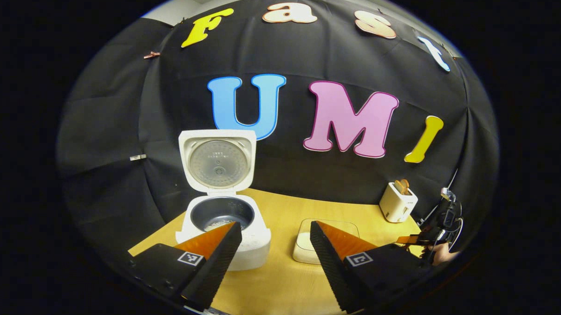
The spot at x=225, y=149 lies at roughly 42 centimeters from the camera.
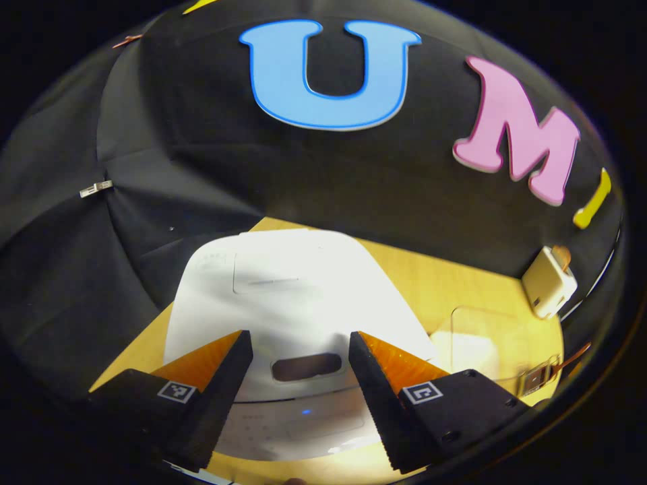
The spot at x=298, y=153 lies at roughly 42 centimeters from the camera.
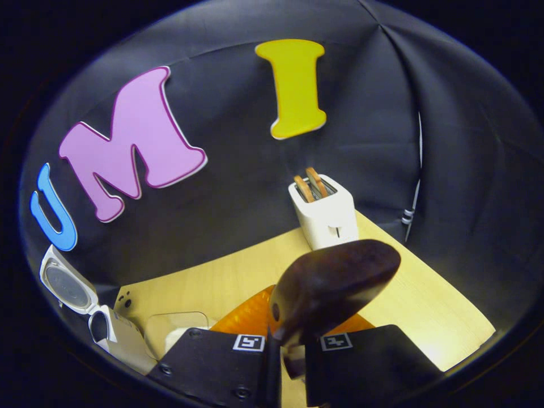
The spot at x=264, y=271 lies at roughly 47 centimeters from the camera.
